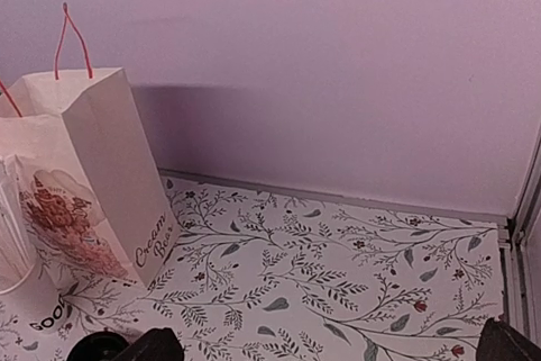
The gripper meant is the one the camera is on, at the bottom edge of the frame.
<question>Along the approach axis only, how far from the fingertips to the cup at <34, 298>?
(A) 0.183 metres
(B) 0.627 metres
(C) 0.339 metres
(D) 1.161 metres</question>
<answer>A</answer>
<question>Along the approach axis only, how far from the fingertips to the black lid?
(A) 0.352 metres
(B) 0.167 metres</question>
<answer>B</answer>
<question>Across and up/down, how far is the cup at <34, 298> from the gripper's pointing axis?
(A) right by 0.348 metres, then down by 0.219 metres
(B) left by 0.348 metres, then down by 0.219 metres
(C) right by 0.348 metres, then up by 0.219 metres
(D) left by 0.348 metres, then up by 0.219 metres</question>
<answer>B</answer>
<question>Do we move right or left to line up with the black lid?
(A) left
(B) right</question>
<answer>A</answer>
